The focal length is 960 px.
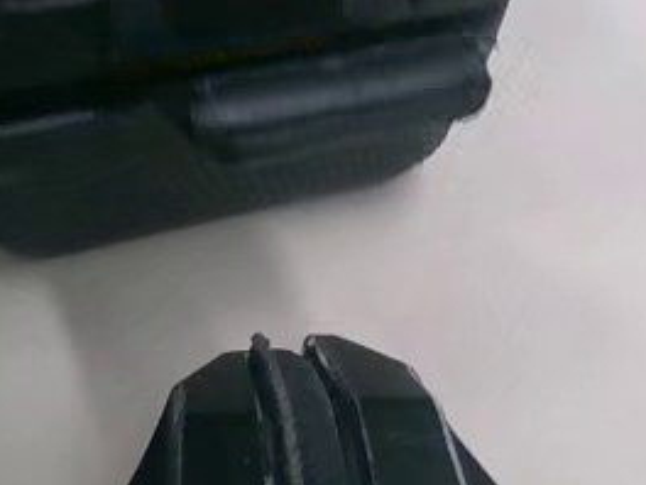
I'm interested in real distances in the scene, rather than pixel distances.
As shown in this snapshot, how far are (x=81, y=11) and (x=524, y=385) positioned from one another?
67mm

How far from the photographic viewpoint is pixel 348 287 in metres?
0.119

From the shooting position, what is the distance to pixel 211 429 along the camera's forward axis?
0.070m

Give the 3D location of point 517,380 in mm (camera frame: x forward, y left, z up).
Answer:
(114, -23, -16)

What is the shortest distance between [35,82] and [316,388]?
0.034 metres

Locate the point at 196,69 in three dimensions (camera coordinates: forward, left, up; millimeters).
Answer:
(86, 11, 15)

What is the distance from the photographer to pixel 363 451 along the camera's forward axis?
68 mm

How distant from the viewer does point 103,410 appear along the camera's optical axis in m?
0.102

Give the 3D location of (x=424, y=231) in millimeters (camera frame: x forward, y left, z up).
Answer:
(127, -13, 1)

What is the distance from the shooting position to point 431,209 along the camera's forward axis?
130 mm

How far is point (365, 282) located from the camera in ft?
0.394

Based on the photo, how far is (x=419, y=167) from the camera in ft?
0.438

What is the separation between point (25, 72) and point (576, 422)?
73mm

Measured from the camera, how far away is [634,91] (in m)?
0.150

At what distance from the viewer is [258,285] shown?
11.7 centimetres

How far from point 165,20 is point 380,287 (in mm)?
51
